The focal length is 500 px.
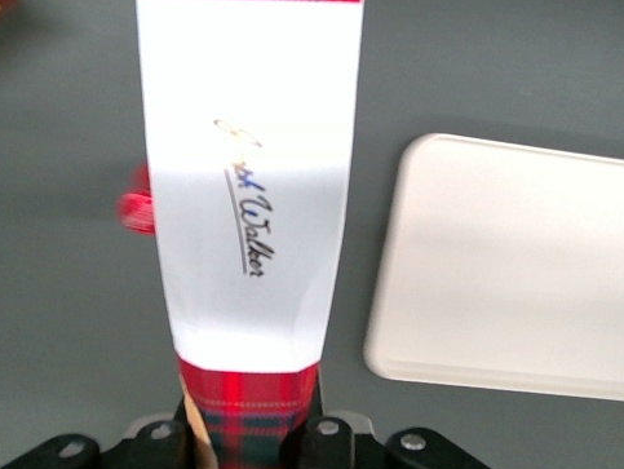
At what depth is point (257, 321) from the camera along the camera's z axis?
10.7 centimetres

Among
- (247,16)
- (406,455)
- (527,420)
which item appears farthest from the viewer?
(527,420)

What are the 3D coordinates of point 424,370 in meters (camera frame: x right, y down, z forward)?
(0.117, 0.141, 0.531)

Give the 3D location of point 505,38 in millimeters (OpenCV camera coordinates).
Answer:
(174, -177, 453)

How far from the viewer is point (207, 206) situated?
0.316 ft

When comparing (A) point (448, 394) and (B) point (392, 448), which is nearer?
(B) point (392, 448)

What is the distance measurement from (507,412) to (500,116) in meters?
0.32

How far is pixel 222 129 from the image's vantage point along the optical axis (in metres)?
0.09

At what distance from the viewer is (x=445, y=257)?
1.637 ft

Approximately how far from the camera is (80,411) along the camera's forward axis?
1.692ft

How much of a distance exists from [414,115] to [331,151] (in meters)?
0.39

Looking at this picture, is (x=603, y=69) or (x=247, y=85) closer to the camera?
(x=247, y=85)

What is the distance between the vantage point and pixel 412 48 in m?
0.45

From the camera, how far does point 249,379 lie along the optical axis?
4.43 inches

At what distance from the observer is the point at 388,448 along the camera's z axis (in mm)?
114

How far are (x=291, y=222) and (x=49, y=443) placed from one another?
7.4 centimetres

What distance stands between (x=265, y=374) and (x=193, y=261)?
31 mm

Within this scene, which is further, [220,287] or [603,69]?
[603,69]

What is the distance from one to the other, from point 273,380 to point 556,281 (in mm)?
479

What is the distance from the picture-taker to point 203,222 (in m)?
0.10

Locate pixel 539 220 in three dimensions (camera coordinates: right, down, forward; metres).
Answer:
(0.222, -0.014, 0.499)

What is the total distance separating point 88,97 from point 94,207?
100mm

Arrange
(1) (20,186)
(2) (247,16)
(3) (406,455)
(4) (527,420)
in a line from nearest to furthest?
(2) (247,16)
(3) (406,455)
(1) (20,186)
(4) (527,420)
